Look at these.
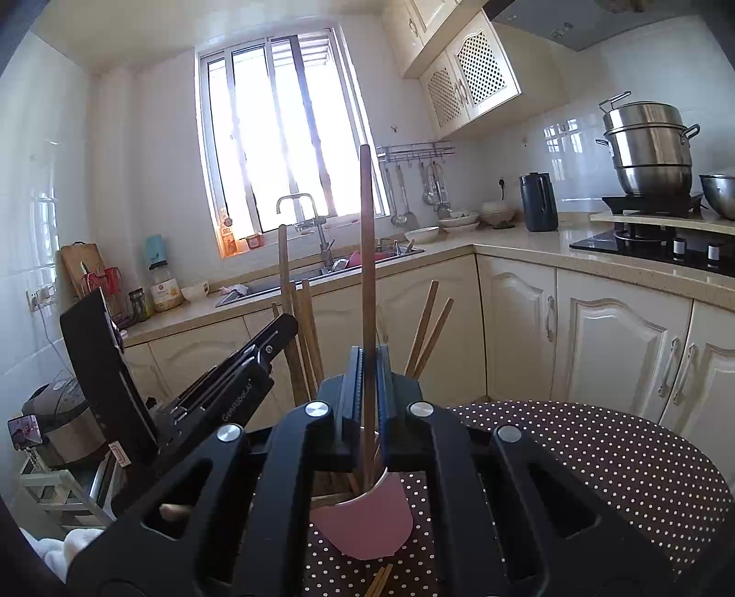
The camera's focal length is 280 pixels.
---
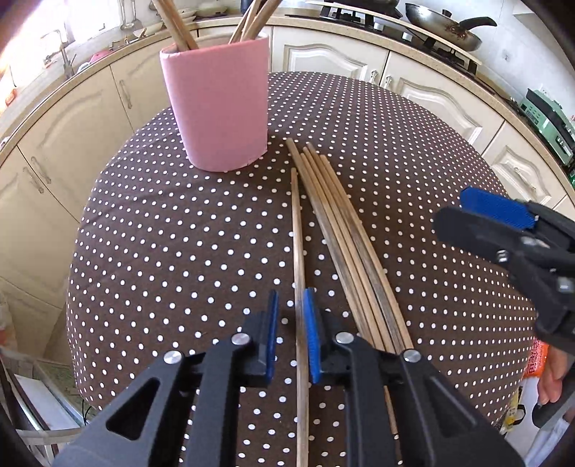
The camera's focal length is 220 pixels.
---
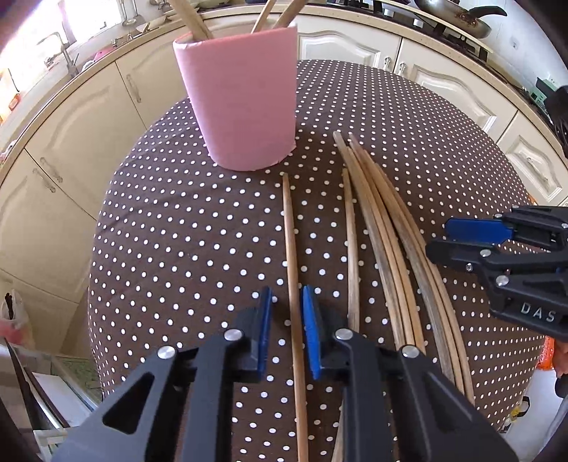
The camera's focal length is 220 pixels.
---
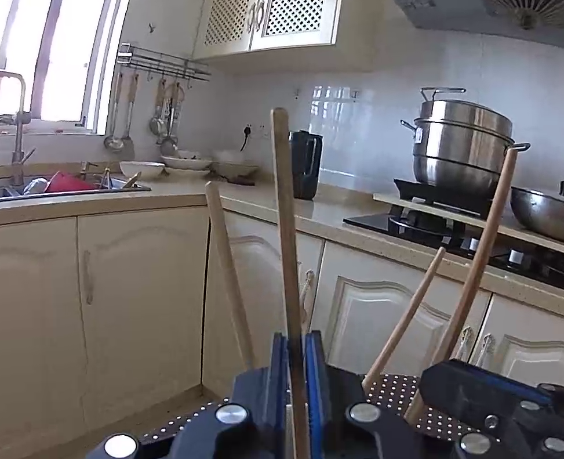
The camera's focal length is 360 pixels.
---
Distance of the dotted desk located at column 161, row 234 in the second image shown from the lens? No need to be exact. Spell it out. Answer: fifteen centimetres
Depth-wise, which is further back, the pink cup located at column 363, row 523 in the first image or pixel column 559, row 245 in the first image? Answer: pixel column 559, row 245 in the first image
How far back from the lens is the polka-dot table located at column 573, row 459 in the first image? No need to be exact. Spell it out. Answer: nineteen centimetres
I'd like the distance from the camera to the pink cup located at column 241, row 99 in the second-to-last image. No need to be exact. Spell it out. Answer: eleven centimetres
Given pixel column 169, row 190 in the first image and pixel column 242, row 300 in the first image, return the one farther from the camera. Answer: pixel column 169, row 190 in the first image
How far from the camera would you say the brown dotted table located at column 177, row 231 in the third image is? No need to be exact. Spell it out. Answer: fifteen centimetres
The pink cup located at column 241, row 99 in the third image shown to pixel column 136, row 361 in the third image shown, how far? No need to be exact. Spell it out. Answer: nineteen centimetres
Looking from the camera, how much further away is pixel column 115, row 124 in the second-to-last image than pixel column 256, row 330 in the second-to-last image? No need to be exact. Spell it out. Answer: forty-seven centimetres
